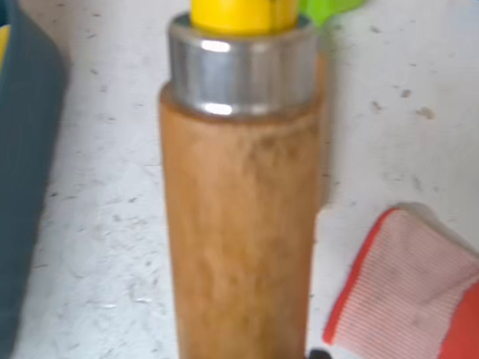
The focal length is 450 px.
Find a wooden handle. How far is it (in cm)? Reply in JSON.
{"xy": [243, 175], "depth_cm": 5.6}
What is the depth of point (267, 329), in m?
0.065
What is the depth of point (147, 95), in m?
0.284
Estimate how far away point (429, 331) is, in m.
0.204
